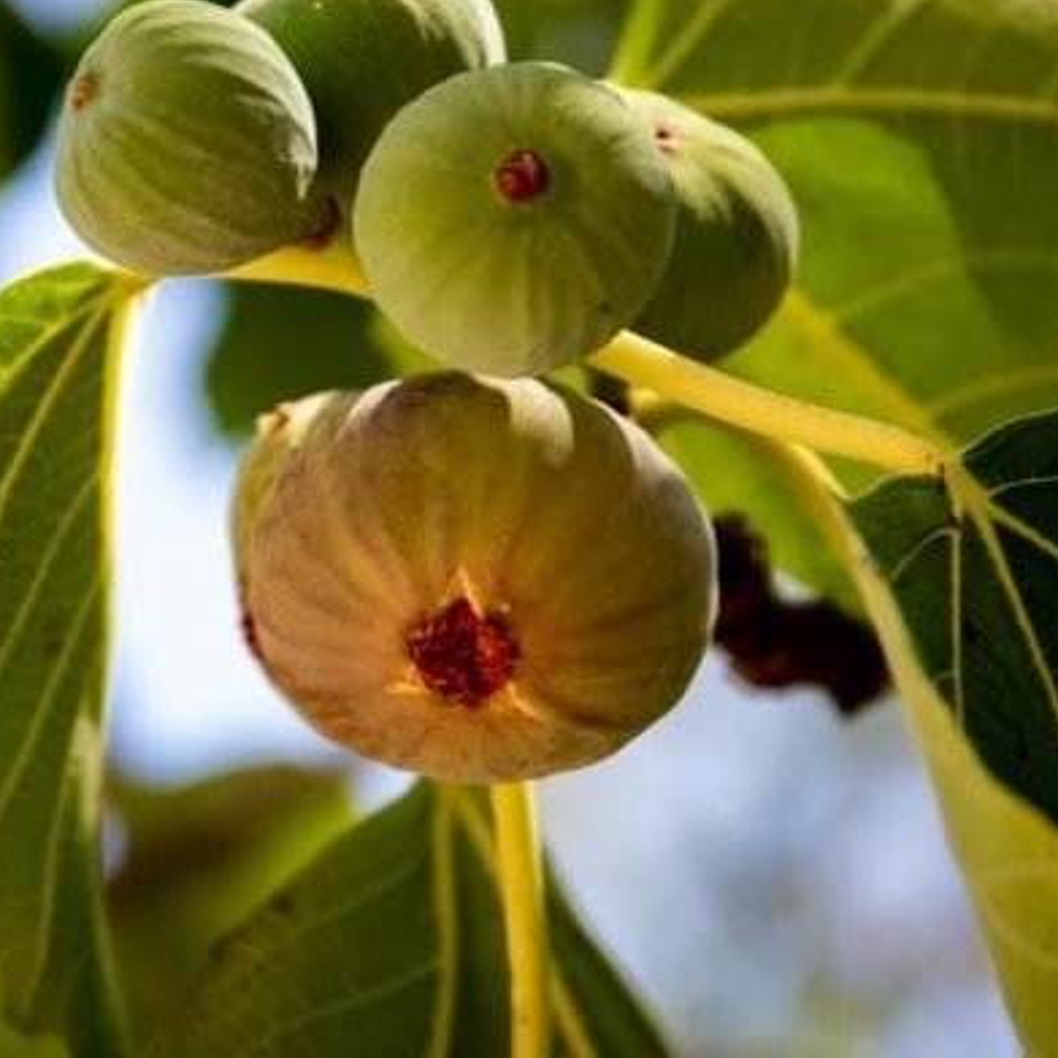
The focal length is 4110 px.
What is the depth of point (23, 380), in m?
0.447
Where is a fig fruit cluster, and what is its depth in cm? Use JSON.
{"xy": [485, 269], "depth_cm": 37.5}
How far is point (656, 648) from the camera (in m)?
0.387
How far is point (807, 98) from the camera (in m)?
0.501
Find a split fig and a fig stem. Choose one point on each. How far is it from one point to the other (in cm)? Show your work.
Split fig: at (480, 580), depth ≈ 38.4 cm
Fig stem: at (669, 377), depth ≈ 41.0 cm
Gap across the image ≈ 2.7 cm
Depth gap = 41.0 - 38.4 = 2.6 cm
Total distance = √(gap across the image² + depth gap²) = √(2.7² + 2.6²) = 3.7 cm
